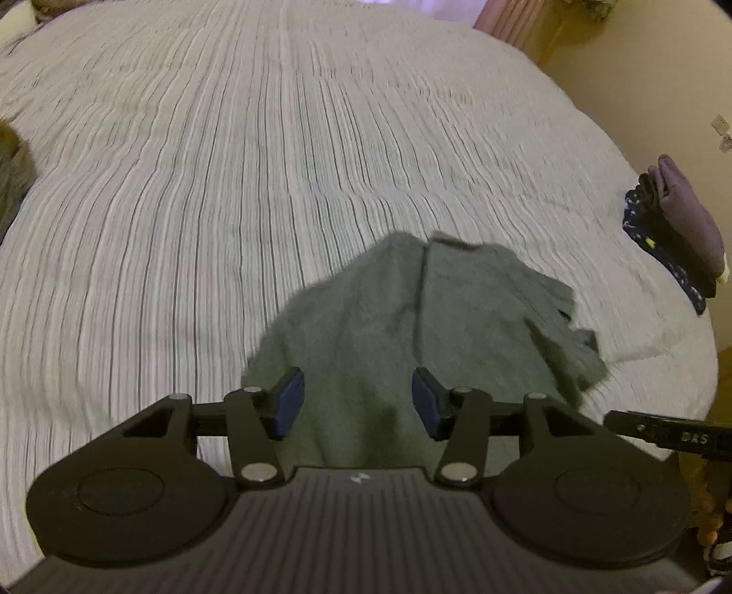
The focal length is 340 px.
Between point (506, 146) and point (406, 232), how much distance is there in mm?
360

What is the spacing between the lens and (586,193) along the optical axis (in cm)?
56.8

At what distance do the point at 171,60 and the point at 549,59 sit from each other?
7.072 feet

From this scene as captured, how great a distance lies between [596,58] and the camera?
1309 mm

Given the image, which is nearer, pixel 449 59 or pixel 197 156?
pixel 197 156

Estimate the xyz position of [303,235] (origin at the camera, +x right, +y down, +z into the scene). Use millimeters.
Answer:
(-56, -54, 324)

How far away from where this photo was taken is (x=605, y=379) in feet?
1.047

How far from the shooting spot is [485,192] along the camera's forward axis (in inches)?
17.58

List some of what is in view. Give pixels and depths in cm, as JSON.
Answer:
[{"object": "striped bedspread", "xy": [228, 160], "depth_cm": 35.9}, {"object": "crumpled grey-green garment", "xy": [411, 320], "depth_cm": 28.7}]

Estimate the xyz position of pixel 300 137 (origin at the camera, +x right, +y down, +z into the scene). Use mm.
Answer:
(-79, -201, 409)

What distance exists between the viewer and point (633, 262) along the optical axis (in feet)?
1.619

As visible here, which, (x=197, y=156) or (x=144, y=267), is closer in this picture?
(x=144, y=267)

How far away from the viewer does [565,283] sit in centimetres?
38.8

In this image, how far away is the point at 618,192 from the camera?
0.636m

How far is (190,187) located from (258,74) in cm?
29.8

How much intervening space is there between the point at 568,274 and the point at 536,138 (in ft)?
1.307

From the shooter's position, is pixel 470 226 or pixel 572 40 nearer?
pixel 470 226

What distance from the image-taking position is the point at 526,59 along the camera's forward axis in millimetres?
1059
